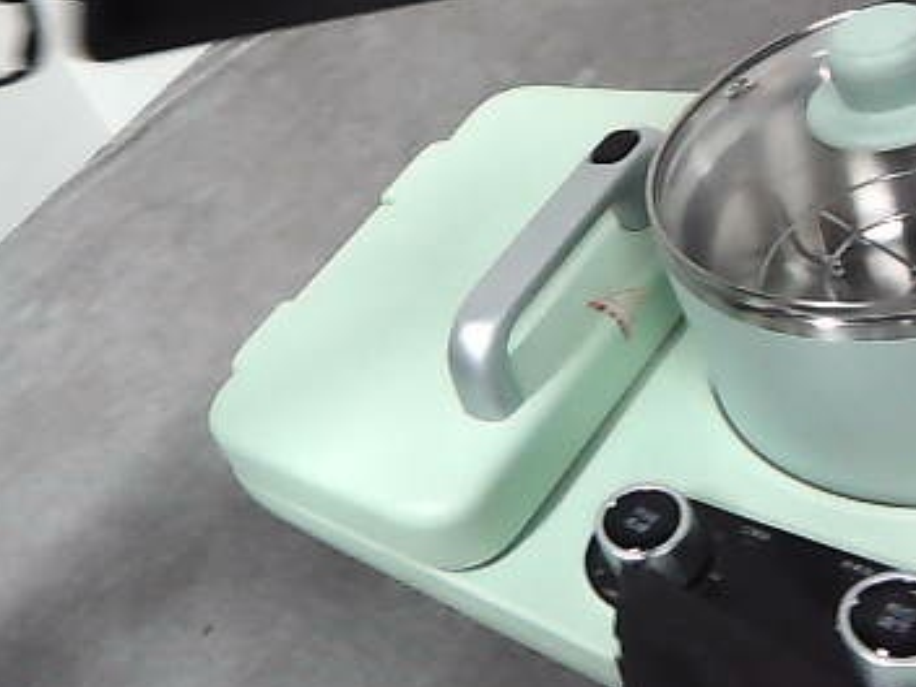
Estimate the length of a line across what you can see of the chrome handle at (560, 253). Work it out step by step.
Actual span ≈ 13.2 cm
Opposite edges: (460, 397), (649, 129)
Span in pixels = √((649 - 460)² + (397 - 129)²) = 328 px
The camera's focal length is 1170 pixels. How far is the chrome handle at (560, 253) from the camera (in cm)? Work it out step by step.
Depth = focal length × actual span / span in pixels = 1170 × 13.2 / 328 = 47.1 cm
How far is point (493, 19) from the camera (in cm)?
86.3
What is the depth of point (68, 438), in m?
0.730
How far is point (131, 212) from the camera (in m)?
0.912
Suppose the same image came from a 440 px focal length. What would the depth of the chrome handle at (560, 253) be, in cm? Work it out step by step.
Depth = focal length × actual span / span in pixels = 440 × 13.2 / 328 = 17.7 cm
